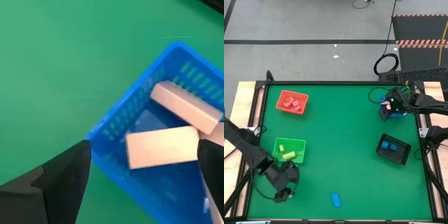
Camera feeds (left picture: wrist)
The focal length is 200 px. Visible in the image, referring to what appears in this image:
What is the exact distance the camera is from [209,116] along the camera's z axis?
0.500 feet

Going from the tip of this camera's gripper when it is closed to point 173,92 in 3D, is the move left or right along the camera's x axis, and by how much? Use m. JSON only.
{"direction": "right", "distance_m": 0.035}

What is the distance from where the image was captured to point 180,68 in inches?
6.30

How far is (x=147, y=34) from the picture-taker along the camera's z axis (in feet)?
0.703

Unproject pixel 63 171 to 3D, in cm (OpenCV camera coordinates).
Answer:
(-1.7, 2.1, 7.0)

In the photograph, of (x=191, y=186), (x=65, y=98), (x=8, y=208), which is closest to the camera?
(x=8, y=208)

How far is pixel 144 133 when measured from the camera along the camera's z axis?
0.516ft

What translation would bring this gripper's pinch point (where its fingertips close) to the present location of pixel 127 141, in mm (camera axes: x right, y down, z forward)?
(-4, 4, 49)

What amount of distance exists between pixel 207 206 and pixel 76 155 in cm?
15.1

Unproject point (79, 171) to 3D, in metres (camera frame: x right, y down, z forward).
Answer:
(-0.014, 0.025, 0.085)

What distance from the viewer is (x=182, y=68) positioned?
15.9cm

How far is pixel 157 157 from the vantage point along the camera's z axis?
0.504 ft

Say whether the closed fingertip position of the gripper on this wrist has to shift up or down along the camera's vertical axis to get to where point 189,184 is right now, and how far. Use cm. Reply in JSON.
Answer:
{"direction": "down", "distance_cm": 4.7}

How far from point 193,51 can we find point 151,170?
10.8cm

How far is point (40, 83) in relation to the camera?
0.208 metres

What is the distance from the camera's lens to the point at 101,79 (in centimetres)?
20.6

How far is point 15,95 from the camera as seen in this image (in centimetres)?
20.7

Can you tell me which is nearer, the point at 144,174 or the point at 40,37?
the point at 144,174

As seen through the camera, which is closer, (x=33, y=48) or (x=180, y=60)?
(x=180, y=60)

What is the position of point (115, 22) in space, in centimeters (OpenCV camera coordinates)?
(0.4, -9.8, 21.9)

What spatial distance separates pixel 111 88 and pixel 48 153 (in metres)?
0.087

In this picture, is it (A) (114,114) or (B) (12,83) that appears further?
(B) (12,83)

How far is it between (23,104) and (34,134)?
3.3 cm

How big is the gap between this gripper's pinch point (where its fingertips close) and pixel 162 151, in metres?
0.053

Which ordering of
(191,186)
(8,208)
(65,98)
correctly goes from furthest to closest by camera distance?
(65,98), (191,186), (8,208)

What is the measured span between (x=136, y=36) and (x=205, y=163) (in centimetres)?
16.2

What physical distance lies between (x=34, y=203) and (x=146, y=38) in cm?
19.8
